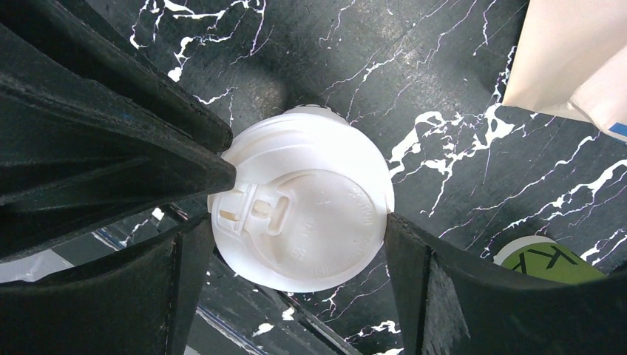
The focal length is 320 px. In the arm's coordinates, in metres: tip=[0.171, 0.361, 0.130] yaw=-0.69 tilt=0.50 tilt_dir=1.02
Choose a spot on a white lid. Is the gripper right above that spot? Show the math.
White lid: pixel (299, 217)
Going straight down, the gripper lands at: (297, 218)
Error right in the picture ≈ 0.002 m
Error up in the picture ≈ 0.004 m
Picture right, in the arm's axes = (cos(yaw), sin(yaw)) = (cos(-0.69), sin(-0.69)) = (0.771, -0.637)
Picture up, in the arm's axes = (-sin(yaw), cos(yaw)) = (0.637, 0.771)
Move = error right × picture right + error up × picture up = 0.002 × (0.771, -0.637) + 0.004 × (0.637, 0.771) = (0.004, 0.002) m
New position = tip + move = (0.171, 0.361) + (0.004, 0.002) = (0.175, 0.363) m
Length of the move = √(0.004² + 0.002²) = 0.004 m
Lined up (within 0.02 m)? 0.004 < 0.02, so yes
